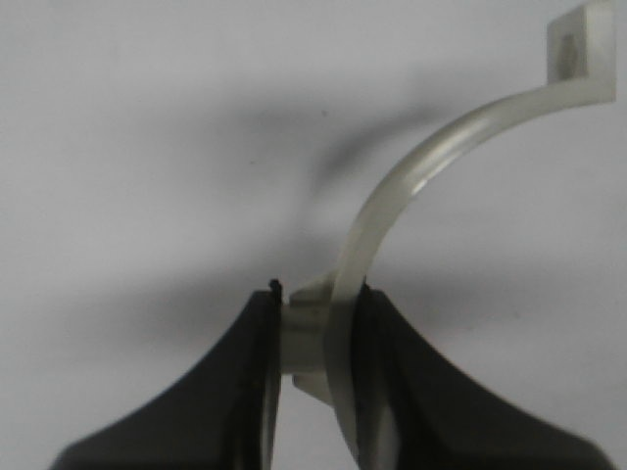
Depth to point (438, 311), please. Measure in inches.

8.1 inches

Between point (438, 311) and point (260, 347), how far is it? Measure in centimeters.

12.8 centimeters

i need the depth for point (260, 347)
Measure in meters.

0.094 meters

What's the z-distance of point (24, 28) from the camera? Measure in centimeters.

17.1 centimeters

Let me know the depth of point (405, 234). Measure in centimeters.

20.0 centimeters

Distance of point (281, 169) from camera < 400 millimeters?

yes

